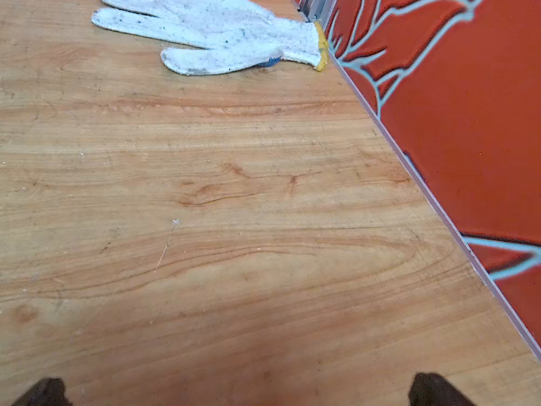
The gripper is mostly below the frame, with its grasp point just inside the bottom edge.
Prompt: Based on the wrist camera, what up or down move of the end effector aligns it with the white glove?
Response: up by 7 centimeters

Prompt: What's the forward offset of the white glove from the fingertips along the tool axis?
Response: 32 centimeters

Prompt: Which way is the white glove, left or right of the gripper jaws?
Response: left

